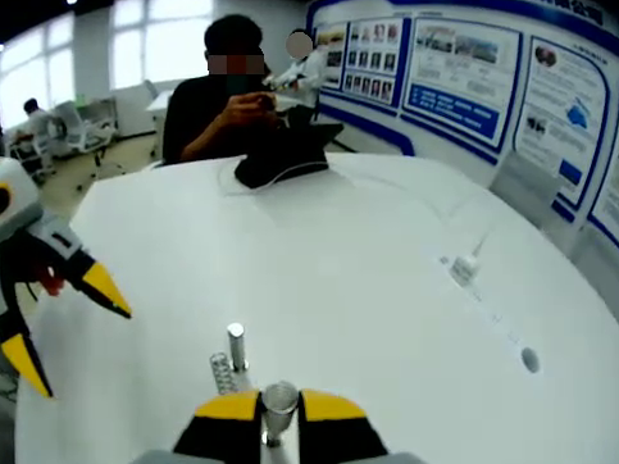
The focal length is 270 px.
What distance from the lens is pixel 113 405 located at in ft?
0.483

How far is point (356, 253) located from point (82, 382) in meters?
0.370

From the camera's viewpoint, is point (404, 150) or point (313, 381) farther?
point (404, 150)

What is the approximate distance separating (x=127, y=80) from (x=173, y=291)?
4.655 metres

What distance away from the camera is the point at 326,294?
303 millimetres

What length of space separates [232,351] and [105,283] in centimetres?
11.1

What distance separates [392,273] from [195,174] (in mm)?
447

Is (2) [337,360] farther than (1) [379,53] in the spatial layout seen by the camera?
No

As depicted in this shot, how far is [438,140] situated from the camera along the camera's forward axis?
7.190 ft

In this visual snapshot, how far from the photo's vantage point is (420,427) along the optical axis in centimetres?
17.8

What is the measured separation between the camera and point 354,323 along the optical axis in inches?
10.69

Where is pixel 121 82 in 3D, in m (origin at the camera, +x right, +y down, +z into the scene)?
(-2.870, -2.539, 3.053)

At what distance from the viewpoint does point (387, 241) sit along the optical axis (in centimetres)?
41.5

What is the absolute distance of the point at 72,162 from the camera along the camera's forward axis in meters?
2.918

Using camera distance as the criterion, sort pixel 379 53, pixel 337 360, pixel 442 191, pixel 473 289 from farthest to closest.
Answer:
pixel 379 53, pixel 442 191, pixel 473 289, pixel 337 360

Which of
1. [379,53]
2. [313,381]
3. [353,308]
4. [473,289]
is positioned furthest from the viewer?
[379,53]

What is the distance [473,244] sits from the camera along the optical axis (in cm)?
46.3

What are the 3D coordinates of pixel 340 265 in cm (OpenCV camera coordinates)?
(4.0, 4.4, 34.9)

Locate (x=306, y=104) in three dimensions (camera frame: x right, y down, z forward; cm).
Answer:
(0.1, -118.1, 230.0)

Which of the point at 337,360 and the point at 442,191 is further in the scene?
the point at 442,191

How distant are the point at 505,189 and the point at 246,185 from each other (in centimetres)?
171.9

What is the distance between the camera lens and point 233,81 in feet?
2.613

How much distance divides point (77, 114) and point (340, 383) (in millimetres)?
2795
